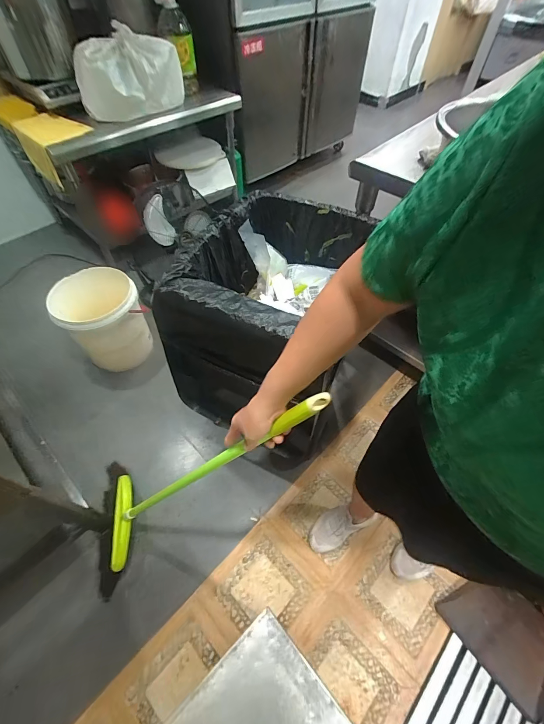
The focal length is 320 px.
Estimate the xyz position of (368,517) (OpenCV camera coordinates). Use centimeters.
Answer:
(29.6, 47.8, 98.5)

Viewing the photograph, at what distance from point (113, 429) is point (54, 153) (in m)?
1.105

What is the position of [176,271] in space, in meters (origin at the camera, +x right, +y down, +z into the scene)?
(-0.200, -0.190, 0.673)

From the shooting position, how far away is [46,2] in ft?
4.231

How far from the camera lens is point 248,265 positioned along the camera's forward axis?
0.982 metres

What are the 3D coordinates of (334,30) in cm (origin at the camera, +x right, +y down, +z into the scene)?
(33.0, -174.4, 168.4)

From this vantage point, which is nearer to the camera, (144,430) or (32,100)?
(144,430)

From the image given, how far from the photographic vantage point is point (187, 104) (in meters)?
1.455

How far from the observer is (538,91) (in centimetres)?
16.2

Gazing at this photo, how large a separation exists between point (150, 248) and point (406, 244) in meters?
1.667

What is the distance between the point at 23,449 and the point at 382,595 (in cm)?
129.7

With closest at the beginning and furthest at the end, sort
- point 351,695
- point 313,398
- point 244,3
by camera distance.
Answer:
point 313,398 < point 351,695 < point 244,3

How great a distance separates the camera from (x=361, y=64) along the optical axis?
196.0cm

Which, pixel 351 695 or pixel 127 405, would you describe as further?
pixel 127 405

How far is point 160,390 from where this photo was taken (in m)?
1.363

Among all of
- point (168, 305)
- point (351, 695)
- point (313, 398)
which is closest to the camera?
point (313, 398)

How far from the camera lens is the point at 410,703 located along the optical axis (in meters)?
0.830

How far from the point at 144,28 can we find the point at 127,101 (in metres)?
0.408

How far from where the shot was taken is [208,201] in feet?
5.692

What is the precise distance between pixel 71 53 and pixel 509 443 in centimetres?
196.5

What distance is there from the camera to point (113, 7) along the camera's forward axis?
1304 mm

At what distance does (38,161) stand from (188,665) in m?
1.895

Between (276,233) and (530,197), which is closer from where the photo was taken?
(530,197)
